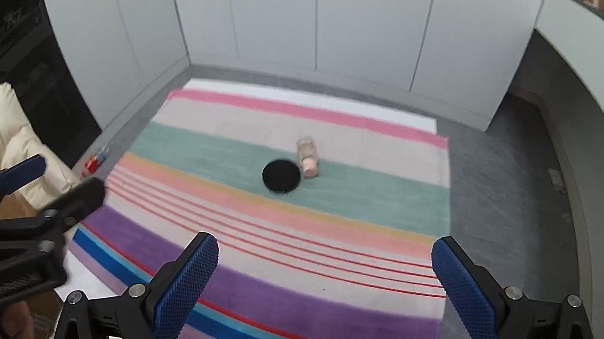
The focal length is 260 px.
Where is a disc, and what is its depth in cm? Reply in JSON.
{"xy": [281, 176], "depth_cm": 35.5}
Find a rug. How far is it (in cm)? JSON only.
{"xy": [305, 300], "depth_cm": 25.8}
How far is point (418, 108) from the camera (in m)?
1.19
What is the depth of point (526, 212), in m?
0.83
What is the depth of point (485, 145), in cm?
106.3
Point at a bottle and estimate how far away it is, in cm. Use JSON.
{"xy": [308, 157], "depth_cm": 36.0}
